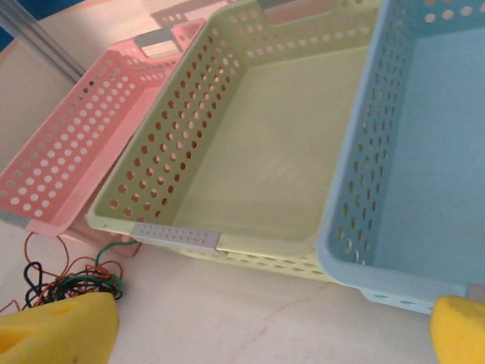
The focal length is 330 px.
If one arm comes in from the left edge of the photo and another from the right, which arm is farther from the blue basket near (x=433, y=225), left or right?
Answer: Left
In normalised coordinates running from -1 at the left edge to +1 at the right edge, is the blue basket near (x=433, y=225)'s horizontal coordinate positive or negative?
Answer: Positive
